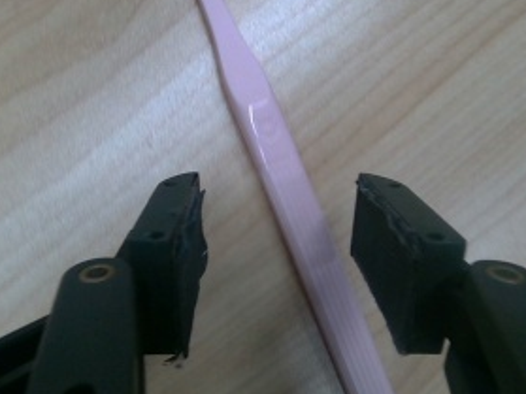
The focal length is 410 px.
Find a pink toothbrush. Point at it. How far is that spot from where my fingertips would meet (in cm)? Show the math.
Where the fingertips would meet: pixel (289, 220), depth ≈ 11.2 cm
Pink toothbrush: pixel (247, 91), depth ≈ 11.7 cm
Ahead = object depth - fingertip depth = 11.7 - 11.2 = 0.5 cm
Right of the fingertips ≈ -1.1 cm
Down from the fingertips ≈ -3.7 cm
Distance = √(ahead² + right² + down²) = √(0.5² + (-1.1)² + (-3.7)²) = 3.9 cm
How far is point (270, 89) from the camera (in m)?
0.118
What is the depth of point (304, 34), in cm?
12.5
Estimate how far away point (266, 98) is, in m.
0.117
